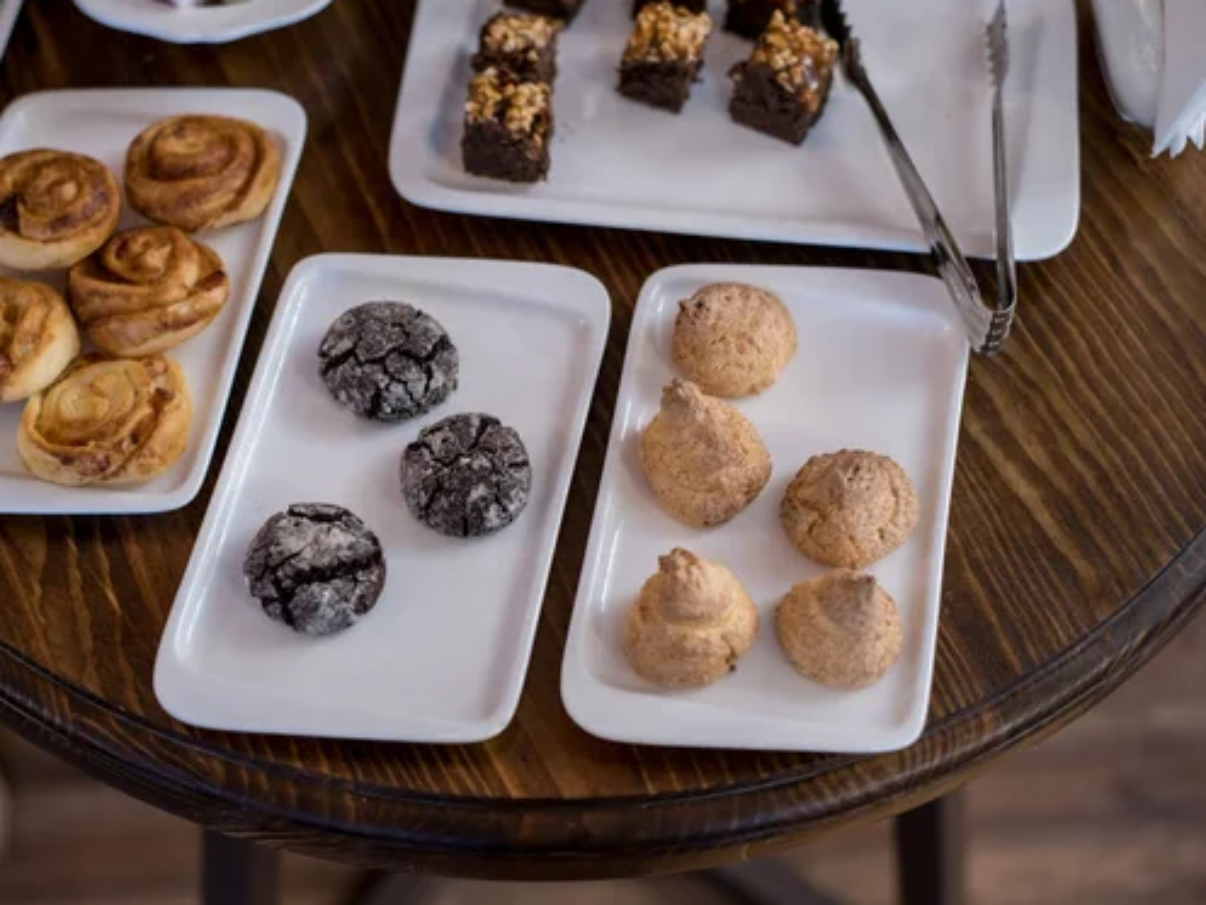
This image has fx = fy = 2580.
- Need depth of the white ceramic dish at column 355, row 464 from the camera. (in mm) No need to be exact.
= 1095
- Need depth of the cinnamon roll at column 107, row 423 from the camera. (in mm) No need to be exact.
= 1080
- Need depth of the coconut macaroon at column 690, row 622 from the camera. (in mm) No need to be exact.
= 1004
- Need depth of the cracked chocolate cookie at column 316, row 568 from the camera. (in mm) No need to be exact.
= 1036
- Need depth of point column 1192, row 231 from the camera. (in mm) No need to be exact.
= 1141
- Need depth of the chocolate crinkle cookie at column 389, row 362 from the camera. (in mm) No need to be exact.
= 1091
